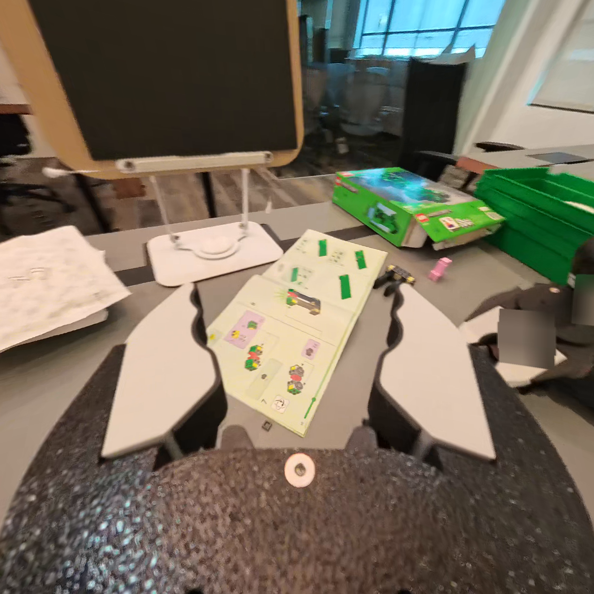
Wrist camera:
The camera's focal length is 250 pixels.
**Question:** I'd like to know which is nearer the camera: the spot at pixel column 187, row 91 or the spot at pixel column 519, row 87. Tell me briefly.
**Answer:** Going with the spot at pixel column 187, row 91.

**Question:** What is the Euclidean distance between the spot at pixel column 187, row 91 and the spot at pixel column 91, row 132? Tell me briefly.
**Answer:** Somewhere around 128 millimetres.

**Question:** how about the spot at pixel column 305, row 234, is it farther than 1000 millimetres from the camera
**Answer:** nope

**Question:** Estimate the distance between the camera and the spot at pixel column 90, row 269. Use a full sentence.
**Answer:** The spot at pixel column 90, row 269 sits about 348 millimetres away.

